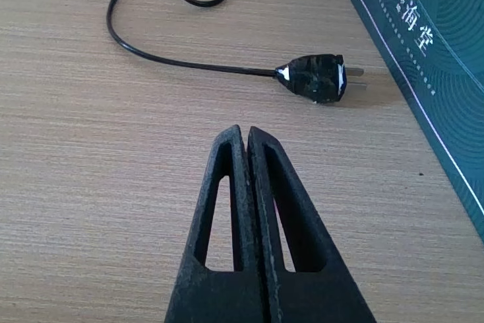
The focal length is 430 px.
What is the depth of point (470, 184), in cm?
23.6
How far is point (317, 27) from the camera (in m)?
0.315
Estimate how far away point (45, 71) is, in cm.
28.6
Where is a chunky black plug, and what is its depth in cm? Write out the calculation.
Position in the image: (311, 75)
Endpoints: (277, 78), (346, 78)
Size in the image = 346 − 277 = 69 px
Actual size ≈ 4.3 cm
Distance = focal length × actual size / size in the image = 430 × 4.3 / 69 = 26.8 cm
